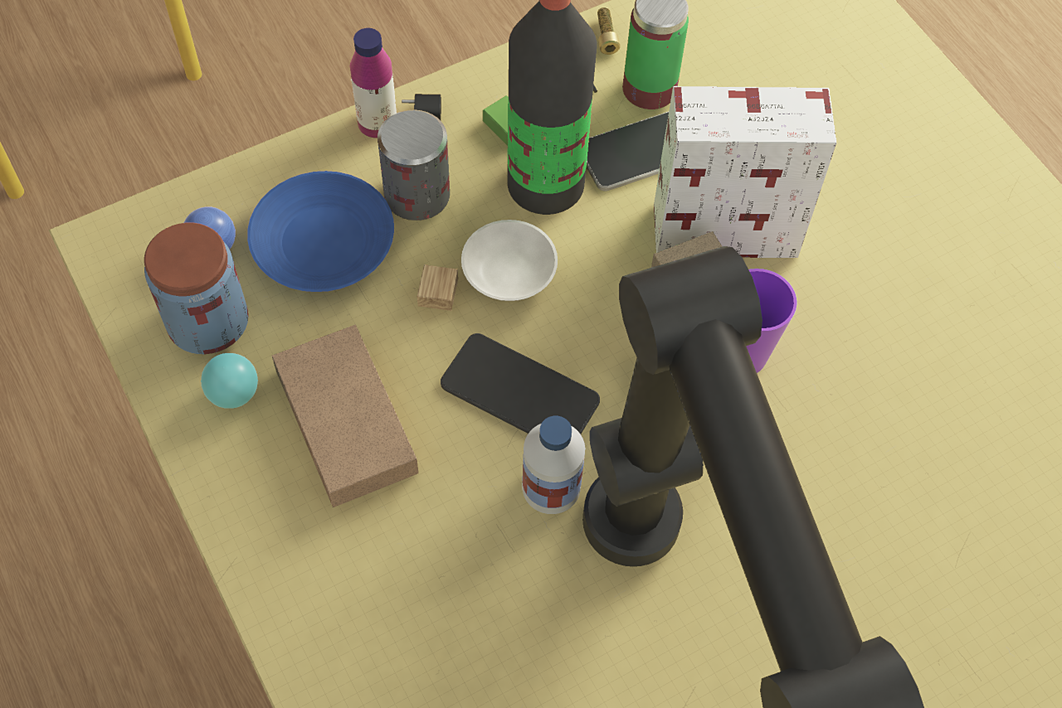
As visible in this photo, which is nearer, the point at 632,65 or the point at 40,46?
the point at 632,65

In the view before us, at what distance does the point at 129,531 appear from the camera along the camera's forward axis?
2108 mm

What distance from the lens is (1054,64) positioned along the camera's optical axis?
2595mm

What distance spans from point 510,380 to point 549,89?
30.1 cm

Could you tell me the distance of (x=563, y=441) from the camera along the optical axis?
4.259 ft

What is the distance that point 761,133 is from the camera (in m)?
1.383

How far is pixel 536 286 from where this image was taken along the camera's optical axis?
1521 mm

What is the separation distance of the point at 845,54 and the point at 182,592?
1195 mm

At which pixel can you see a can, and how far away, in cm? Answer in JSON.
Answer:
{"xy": [414, 164], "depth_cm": 147.9}

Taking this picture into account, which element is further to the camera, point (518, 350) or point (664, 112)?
point (664, 112)

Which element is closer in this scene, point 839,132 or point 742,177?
point 742,177

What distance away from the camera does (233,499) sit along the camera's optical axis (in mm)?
1403

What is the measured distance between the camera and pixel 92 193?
2409 millimetres

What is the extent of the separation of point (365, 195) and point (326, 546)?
41.0cm

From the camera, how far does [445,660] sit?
132.7 cm

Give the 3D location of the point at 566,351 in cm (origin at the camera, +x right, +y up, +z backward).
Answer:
(3.7, 0.3, -149.4)

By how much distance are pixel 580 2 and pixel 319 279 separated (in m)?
1.306

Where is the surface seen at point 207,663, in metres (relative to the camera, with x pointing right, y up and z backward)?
(-0.463, -0.443, -2.011)

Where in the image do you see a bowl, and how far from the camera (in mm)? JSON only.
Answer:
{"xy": [509, 260], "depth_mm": 1544}
